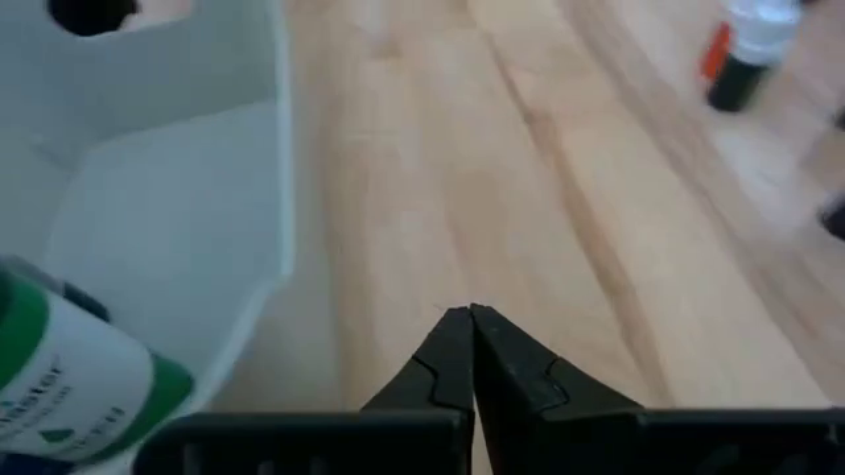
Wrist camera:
**Question:** Check the distance from my fingertips to the bottle at <753, 38>.
1: 0.100 meters
2: 0.161 meters
**Answer:** 2

